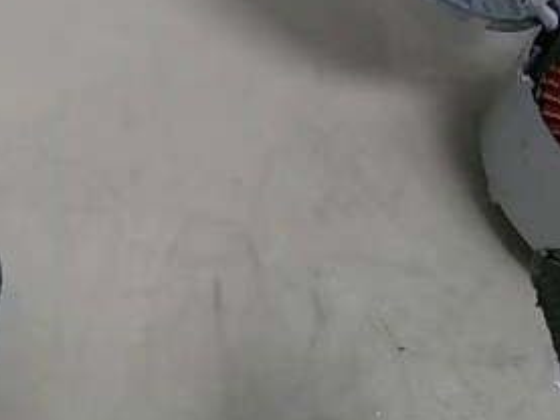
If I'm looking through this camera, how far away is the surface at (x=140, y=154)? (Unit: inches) Close to 5.9 in.
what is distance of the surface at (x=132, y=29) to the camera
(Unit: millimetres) I'd estimate 167 mm.
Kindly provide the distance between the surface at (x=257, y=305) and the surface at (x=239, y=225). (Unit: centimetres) roughly 1.7 cm
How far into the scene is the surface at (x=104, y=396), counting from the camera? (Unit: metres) It's roughly 0.120 m from the lens.
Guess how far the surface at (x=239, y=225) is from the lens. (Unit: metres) Roughly 0.147 m from the viewpoint.
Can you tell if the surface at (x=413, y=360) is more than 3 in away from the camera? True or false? True
